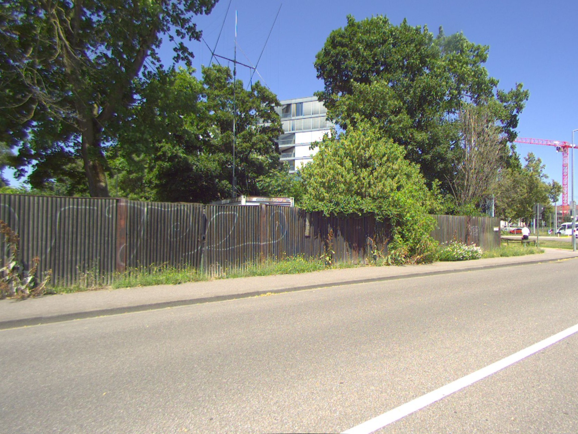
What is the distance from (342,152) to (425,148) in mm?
6312

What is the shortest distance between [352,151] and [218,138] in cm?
1506

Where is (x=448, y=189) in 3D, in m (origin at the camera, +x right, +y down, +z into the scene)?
(10.08, -1.66, 21.93)

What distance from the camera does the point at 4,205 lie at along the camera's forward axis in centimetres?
774

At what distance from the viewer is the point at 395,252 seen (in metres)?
13.3

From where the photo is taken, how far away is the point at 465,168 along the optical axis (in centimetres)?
1941

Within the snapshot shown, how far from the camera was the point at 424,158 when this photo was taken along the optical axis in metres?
23.1

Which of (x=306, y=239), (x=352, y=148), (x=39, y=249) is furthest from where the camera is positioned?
(x=352, y=148)

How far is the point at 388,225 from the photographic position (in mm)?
14329

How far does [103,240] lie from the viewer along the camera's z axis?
28.7 feet

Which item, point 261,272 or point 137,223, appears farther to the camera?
point 261,272

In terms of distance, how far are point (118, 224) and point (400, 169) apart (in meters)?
14.4

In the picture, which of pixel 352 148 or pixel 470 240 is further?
pixel 470 240

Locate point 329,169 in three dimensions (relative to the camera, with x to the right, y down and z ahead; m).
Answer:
(2.04, -2.27, 17.58)

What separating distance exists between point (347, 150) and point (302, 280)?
9.56 metres

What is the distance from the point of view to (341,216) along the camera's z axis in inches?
509

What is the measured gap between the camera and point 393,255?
1348cm

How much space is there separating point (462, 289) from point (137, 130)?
1346cm

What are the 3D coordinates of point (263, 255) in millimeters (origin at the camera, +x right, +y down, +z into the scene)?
(-789, 1148, 11117)

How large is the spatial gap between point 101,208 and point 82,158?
9.56m

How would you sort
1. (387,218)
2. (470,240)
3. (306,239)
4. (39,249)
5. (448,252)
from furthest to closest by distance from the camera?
(470,240) → (448,252) → (387,218) → (306,239) → (39,249)

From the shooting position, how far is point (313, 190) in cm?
1749

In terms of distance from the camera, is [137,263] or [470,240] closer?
[137,263]
